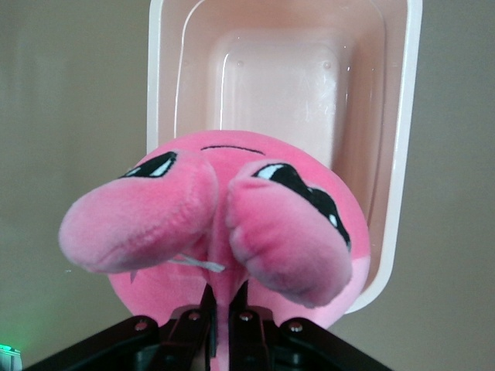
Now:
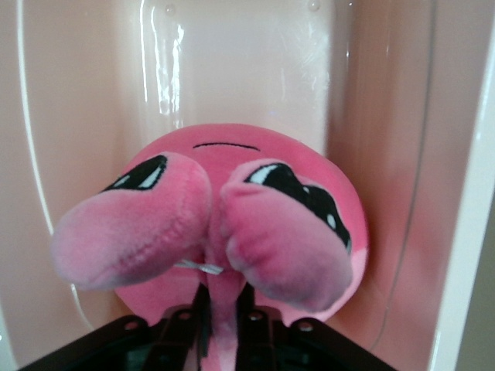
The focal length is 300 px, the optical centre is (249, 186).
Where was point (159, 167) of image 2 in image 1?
moved
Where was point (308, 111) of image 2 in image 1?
[322, 127]
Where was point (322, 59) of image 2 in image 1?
[331, 96]
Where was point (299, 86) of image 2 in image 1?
[317, 112]
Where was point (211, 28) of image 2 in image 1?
[264, 76]
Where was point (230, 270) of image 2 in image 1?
moved
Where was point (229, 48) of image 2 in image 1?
[274, 88]
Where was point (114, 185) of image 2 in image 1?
on the gripper
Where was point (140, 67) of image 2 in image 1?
[218, 97]
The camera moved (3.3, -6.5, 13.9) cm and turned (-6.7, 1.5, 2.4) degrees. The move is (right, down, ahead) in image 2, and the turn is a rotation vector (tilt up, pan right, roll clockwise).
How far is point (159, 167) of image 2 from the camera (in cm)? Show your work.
In image 1: it moved, so can't triangulate
Estimated depth ≈ 12.3 cm
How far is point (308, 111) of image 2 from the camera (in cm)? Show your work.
In image 1: (322, 127)
Lens distortion: small
Without the rotation = (322, 127) rotated by (6.7, -1.5, -2.4) degrees = (313, 87)
Shift in y = 87 - 111 = -24 px
Pixels from centre = 87 - 186 = -99 px
Depth = (focal length × move down - pixels from centre × move ahead) / shift = (300 × (-6.5) - (-99) × 13.9) / (-24) = (-1950 - (-1376.1)) / (-24) = -573.9 / (-24) = 23.9 cm
